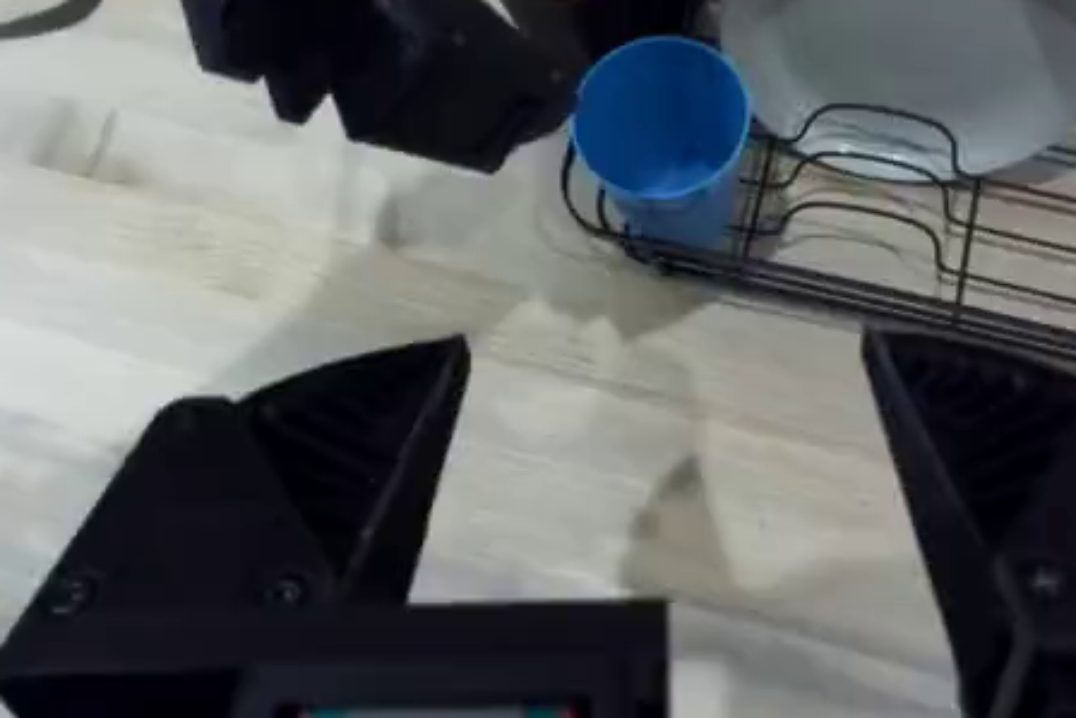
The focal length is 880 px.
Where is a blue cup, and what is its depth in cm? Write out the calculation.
Pixel: (661, 114)
Edge pixels: (641, 234), (676, 38)
Apparent span = √((676 - 641)² + (234 - 38)²) = 199 px
Real span ≈ 8.9 cm
Depth = focal length · real span / apparent span = 880 · 8.9 / 199 = 39.4 cm
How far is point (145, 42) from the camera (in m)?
0.55
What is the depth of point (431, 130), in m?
0.26
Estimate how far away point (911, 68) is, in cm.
43.0
